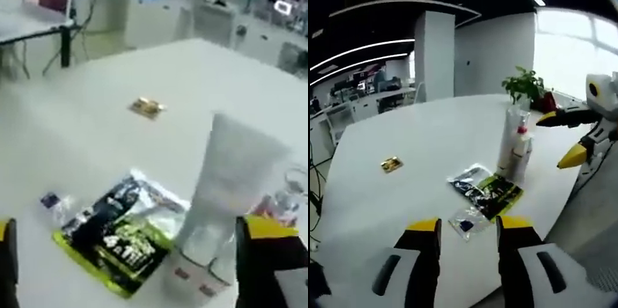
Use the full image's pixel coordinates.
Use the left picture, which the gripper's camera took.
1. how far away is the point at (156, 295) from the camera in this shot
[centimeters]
23.4 cm
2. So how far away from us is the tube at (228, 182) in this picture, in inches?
7.0 in
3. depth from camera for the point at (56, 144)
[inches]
15.3 in
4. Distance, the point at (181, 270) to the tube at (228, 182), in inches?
3.6 in
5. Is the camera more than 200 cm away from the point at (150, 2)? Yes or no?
yes
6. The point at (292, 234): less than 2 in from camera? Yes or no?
no
